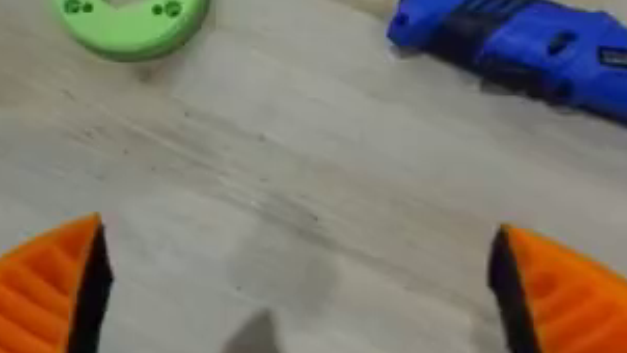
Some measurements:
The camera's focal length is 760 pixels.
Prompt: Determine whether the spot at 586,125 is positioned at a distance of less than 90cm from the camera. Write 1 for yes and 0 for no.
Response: 1

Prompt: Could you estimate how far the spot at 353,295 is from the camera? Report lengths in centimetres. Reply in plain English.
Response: The spot at 353,295 is at a depth of 41.1cm.

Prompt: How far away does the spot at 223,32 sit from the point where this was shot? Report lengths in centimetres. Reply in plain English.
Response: In camera coordinates, the spot at 223,32 has a depth of 44.9cm.

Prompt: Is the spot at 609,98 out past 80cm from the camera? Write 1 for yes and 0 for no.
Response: 0

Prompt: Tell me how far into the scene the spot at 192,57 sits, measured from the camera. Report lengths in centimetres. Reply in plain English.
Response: The z-distance from the camera to the spot at 192,57 is 44.5cm.

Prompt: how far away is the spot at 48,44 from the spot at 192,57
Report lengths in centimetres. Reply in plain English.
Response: A straight line from the spot at 192,57 to the spot at 48,44 would be 8.5cm long.

